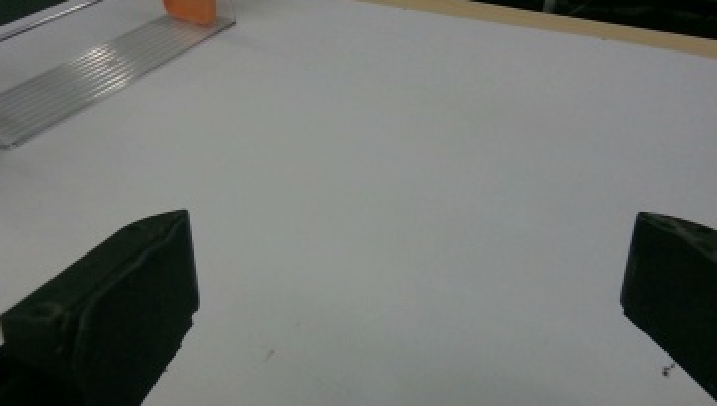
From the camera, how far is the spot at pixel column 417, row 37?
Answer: It's 16.5 inches away.
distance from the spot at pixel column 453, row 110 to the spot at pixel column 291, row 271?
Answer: Around 7.0 inches, point to point.
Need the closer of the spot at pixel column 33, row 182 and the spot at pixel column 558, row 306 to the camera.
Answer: The spot at pixel column 558, row 306 is the nearer one.
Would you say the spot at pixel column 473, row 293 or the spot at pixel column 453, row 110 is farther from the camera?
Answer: That's the spot at pixel column 453, row 110.
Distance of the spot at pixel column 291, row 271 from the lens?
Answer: The depth is 9.3 inches.
